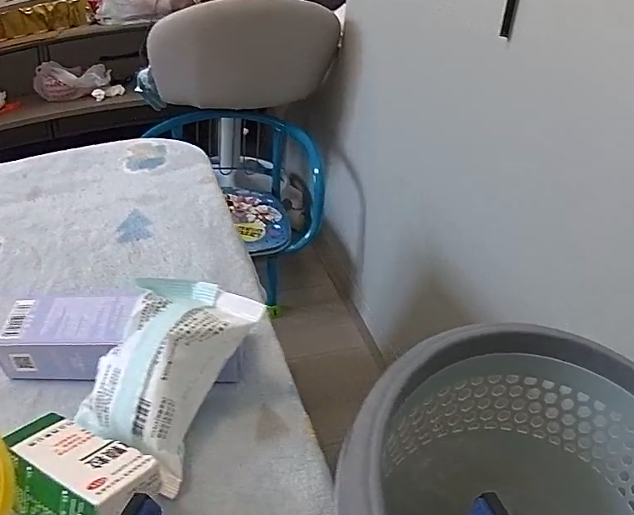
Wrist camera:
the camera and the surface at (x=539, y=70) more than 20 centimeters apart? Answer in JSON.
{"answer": true}
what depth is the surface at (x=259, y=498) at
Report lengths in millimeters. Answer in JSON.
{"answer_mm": 227}
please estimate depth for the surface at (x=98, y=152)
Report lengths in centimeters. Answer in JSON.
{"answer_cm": 56.2}
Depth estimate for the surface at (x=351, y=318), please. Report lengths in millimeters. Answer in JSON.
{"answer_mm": 1058}
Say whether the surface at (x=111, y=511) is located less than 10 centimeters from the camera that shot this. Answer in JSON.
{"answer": false}
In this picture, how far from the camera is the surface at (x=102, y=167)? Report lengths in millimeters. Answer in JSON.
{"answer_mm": 529}
